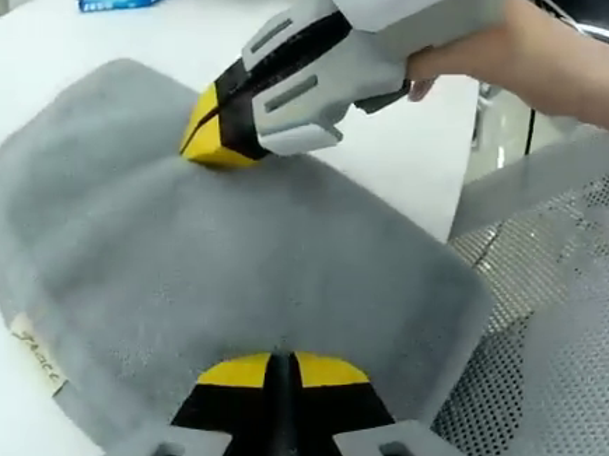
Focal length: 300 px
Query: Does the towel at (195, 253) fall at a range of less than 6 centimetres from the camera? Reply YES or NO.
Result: NO
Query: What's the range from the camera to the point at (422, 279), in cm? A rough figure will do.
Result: 15
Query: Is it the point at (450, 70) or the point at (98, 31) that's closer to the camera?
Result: point at (450, 70)
